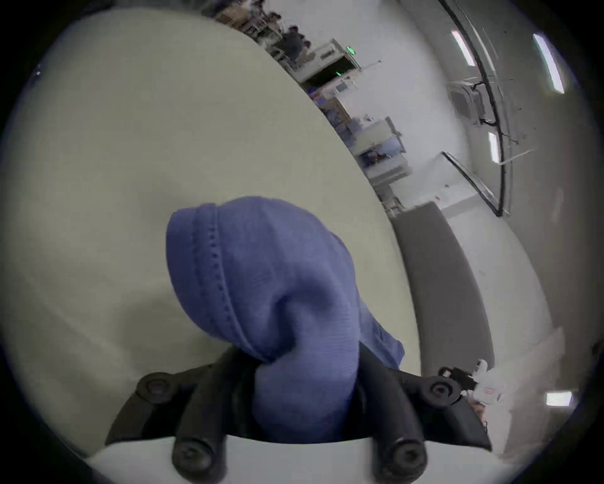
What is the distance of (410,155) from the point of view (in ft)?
20.279

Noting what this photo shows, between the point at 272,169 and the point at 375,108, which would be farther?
the point at 375,108

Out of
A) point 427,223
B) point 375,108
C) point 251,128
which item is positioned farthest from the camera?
point 375,108

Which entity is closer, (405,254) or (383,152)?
(405,254)

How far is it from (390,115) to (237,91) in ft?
24.779

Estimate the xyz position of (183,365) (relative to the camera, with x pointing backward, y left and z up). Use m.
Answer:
(-0.095, 0.091, -0.094)

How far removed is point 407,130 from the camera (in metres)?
5.425

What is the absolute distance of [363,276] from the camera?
43.7 cm

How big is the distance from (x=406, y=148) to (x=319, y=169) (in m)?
8.012

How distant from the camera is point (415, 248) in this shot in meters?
1.246

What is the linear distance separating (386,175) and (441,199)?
10.626ft

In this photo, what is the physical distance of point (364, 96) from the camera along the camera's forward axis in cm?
483.2

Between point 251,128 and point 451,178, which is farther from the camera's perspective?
point 451,178

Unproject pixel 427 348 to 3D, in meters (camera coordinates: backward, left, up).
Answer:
(-0.796, -0.767, -0.648)

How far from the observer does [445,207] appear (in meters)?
6.216

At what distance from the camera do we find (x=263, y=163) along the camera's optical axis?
254 mm

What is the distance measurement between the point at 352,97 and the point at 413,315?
7072 millimetres

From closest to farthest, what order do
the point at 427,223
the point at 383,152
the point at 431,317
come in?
the point at 431,317 → the point at 427,223 → the point at 383,152

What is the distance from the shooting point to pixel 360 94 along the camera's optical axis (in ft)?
15.674

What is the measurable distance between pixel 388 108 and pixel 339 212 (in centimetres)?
744.1

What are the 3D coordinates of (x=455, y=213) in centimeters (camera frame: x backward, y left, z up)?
(-630.7, -724.5, 138.1)

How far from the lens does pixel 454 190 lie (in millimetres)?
6160

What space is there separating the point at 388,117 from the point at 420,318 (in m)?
7.291
